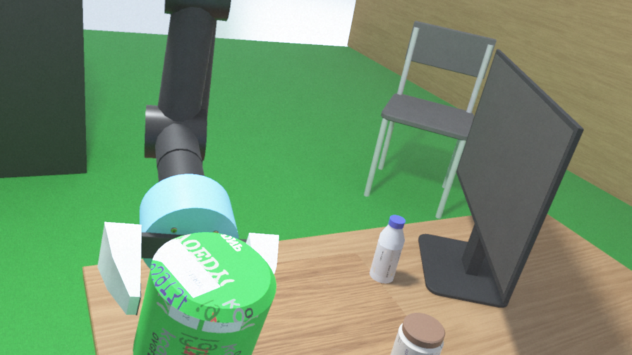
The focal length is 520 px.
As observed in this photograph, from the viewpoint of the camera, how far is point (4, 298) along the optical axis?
1660mm

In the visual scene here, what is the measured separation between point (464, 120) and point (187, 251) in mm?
2459

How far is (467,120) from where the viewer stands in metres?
2.65

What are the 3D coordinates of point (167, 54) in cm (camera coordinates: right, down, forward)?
(-15.5, -12.8, 54.4)

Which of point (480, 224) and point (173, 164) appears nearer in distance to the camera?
point (173, 164)

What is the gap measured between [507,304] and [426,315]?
307 mm

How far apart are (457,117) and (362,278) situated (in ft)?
5.89

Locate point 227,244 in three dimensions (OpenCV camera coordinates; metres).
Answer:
(-0.063, 0.048, 0.371)

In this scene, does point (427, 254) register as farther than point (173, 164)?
Yes

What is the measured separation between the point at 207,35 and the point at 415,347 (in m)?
0.53

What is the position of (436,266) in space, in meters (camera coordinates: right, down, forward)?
(0.255, 0.190, 1.110)

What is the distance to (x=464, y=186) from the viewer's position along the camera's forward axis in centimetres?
120.6

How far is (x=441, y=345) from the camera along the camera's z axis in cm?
78.9

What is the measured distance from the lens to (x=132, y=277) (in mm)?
368

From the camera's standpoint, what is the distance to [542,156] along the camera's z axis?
32.05 inches

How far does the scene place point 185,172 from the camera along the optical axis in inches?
19.05

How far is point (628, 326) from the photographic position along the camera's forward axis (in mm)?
1058

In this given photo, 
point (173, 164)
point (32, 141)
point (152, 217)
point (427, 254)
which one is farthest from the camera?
point (32, 141)

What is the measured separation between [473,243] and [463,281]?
0.08 meters

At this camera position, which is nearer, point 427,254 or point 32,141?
point 427,254

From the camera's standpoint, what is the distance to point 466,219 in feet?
4.42

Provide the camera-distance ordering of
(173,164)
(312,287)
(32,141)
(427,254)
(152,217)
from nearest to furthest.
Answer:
1. (152,217)
2. (173,164)
3. (312,287)
4. (427,254)
5. (32,141)

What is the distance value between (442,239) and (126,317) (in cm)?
71.2
